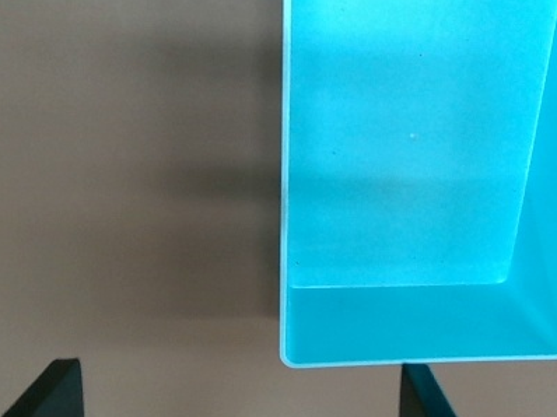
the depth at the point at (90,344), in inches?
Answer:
21.1 in
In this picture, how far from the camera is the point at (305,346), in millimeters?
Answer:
454 mm
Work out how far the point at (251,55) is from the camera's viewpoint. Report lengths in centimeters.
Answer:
43.1 cm
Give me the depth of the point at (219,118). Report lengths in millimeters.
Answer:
451 mm
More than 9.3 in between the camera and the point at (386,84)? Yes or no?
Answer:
yes
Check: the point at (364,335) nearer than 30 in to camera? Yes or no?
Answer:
yes
